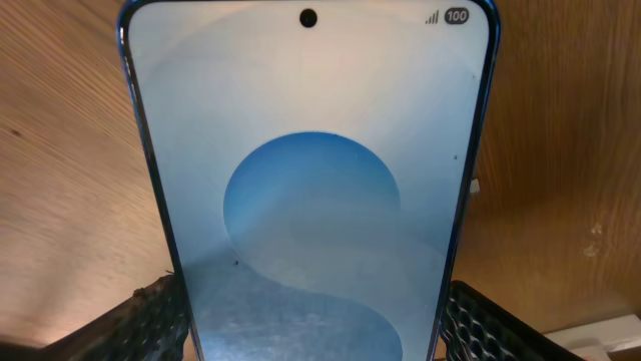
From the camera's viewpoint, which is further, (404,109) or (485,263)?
(485,263)

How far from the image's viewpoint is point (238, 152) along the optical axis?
0.074 meters

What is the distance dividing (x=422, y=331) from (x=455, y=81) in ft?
0.239

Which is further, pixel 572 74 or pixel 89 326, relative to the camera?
pixel 572 74

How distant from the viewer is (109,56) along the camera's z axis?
0.391 ft

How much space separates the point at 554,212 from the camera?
0.726 feet

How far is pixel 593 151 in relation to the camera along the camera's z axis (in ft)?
0.597

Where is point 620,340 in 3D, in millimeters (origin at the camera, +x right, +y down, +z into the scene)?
(365, 194, 394)

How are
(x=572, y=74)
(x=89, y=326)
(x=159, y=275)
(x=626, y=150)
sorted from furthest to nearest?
(x=159, y=275) → (x=626, y=150) → (x=572, y=74) → (x=89, y=326)

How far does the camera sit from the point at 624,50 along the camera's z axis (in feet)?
0.453

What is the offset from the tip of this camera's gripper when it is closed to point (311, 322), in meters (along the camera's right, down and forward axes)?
(-0.002, 0.008, 0.000)

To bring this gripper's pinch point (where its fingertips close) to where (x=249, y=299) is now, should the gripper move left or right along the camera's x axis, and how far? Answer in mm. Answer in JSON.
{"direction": "left", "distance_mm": 19}

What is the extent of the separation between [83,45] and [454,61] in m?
0.125

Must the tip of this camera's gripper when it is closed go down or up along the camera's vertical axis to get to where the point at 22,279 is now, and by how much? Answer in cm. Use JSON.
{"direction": "down", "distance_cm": 3.3}

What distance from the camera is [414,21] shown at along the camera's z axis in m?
0.064

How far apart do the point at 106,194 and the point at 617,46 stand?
0.816ft

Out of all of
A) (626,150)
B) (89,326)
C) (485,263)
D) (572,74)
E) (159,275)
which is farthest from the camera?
(485,263)

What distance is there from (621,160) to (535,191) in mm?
48

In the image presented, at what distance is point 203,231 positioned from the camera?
83mm

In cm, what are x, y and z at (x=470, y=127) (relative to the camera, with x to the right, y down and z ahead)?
(3.3, -1.2, 7.2)

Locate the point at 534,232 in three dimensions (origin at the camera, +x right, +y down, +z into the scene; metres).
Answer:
(0.158, 0.038, 0.238)

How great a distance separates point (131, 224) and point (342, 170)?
0.163 m

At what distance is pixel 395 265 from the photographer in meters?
0.087

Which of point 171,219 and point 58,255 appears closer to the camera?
point 171,219

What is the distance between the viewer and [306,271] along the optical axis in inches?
3.44

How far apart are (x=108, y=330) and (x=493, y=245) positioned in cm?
25.3

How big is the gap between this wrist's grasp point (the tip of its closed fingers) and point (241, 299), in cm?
2.2
